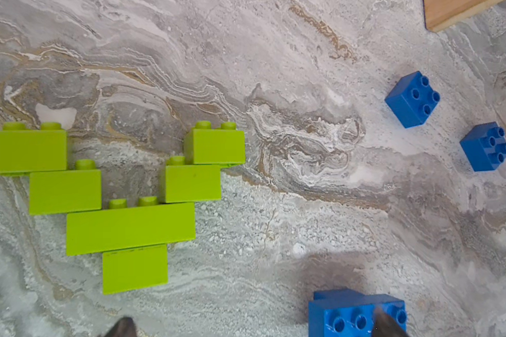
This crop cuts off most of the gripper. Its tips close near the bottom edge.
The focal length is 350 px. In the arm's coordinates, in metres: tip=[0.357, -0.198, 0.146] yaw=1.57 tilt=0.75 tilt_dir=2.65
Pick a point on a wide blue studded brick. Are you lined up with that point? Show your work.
Wide blue studded brick: pixel (341, 331)
Where the gripper would land, going straight down: (170, 258)
Error right in the picture: about 0.094 m
Error up in the picture: about -0.039 m
Picture right, in the arm's axes = (cos(yaw), sin(yaw)) = (cos(1.57), sin(1.57)) = (0.001, 1.000)
Picture up, in the arm's axes = (-sin(yaw), cos(yaw)) = (-1.000, 0.001)
Move = error right * picture right + error up * picture up = 0.094 * (0.001, 1.000) + (-0.039) * (-1.000, 0.001) = (0.039, 0.094) m
Goal = tip + move = (0.357, -0.198) + (0.039, 0.094) = (0.396, -0.104) m
Length of the move = sqrt(0.039^2 + 0.094^2) = 0.102 m
Lined up (within 0.02 m)? 0.102 >= 0.02, so no
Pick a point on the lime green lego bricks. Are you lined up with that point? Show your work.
Lime green lego bricks: pixel (129, 227)
Where the gripper would land, going straight down: (170, 258)
Error right in the picture: about -0.027 m
Error up in the picture: about 0.021 m
Picture right, in the arm's axes = (cos(yaw), sin(yaw)) = (cos(1.57), sin(1.57)) = (0.001, 1.000)
Picture up, in the arm's axes = (-sin(yaw), cos(yaw)) = (-1.000, 0.001)
Move = error right * picture right + error up * picture up = -0.027 * (0.001, 1.000) + 0.021 * (-1.000, 0.001) = (-0.021, -0.027) m
Goal = tip + move = (0.357, -0.198) + (-0.021, -0.027) = (0.336, -0.225) m
Length of the move = sqrt((-0.021)^2 + (-0.027)^2) = 0.034 m
Lined up (within 0.02 m)? 0.034 >= 0.02, so no
